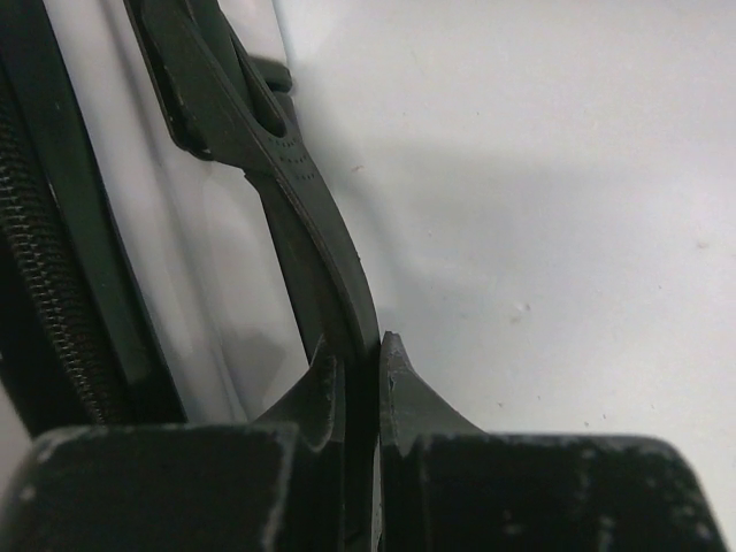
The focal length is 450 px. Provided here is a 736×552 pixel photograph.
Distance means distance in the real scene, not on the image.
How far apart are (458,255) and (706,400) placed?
100 mm

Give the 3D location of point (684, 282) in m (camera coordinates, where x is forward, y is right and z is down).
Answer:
(0.146, 0.101, 0.002)

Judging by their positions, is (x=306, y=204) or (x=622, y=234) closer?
(x=306, y=204)

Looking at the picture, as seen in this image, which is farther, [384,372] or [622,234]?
[622,234]

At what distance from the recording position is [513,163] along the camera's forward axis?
0.157 m

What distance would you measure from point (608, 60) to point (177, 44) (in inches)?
4.82

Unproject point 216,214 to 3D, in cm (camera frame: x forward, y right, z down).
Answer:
(19.2, -6.7, -2.7)

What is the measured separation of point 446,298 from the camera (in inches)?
7.23

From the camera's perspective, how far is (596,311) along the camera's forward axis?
16.1cm

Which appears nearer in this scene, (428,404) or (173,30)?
(428,404)

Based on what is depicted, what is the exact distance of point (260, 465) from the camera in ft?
0.108

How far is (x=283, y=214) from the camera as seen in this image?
117mm

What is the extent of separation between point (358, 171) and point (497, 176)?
0.055 m

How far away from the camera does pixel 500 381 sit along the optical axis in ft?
0.607

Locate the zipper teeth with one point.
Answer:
(52,288)

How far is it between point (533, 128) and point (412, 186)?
48 millimetres

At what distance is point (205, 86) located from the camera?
11.0cm

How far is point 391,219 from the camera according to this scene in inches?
7.21
